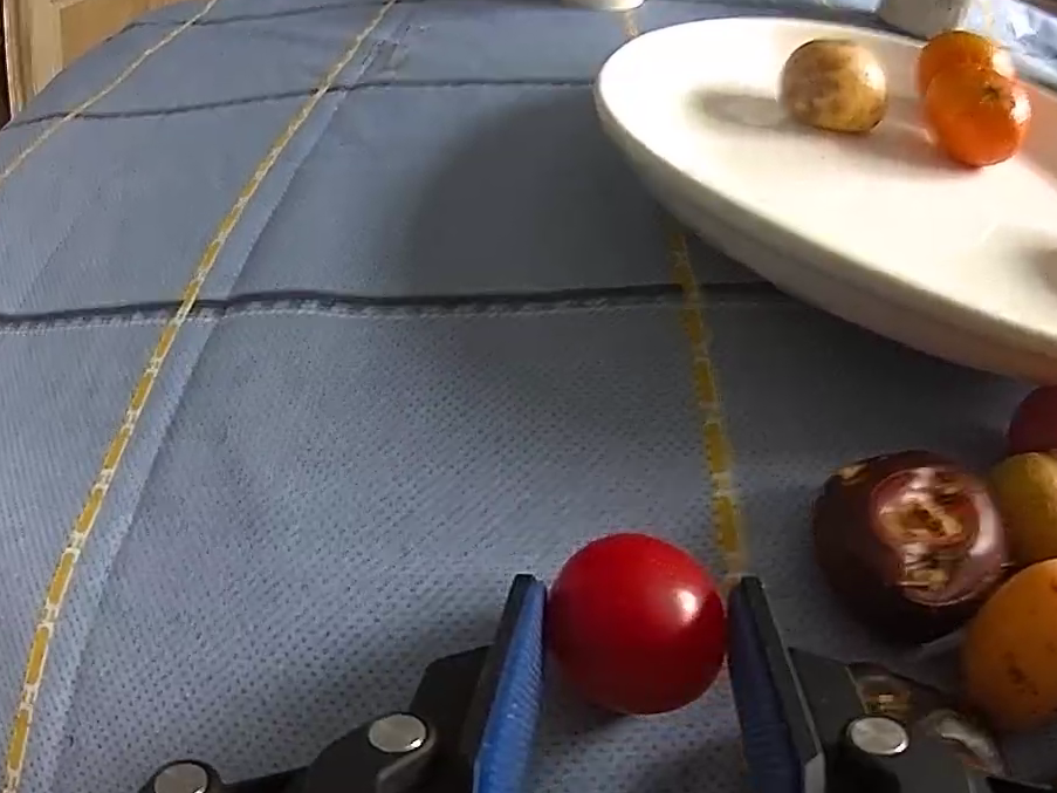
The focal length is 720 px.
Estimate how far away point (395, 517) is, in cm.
15.3
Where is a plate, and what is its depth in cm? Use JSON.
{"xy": [880, 239], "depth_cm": 22.1}
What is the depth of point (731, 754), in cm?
12.3
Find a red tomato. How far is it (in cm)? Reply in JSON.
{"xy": [640, 637], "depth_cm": 11.1}
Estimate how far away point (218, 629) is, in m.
0.130
